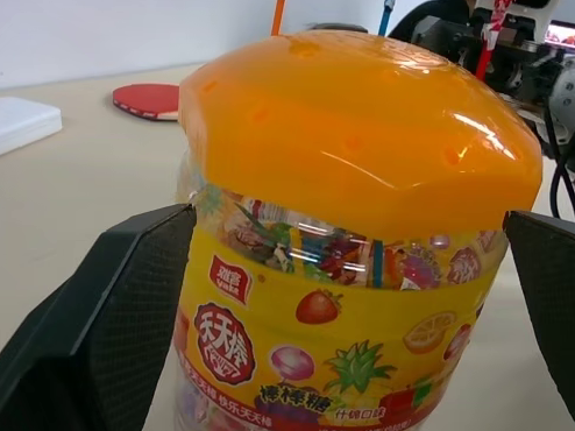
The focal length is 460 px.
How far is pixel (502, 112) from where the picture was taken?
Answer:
12.0 cm
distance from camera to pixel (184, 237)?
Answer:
9.6 cm
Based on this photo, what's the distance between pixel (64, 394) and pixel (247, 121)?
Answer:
6.7 cm
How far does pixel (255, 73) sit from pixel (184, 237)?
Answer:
4.9 cm
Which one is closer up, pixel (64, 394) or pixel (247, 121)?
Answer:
pixel (64, 394)
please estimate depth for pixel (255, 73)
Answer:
11.8 cm
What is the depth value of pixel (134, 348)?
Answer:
7.2 cm
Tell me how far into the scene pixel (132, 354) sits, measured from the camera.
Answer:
7.1 cm
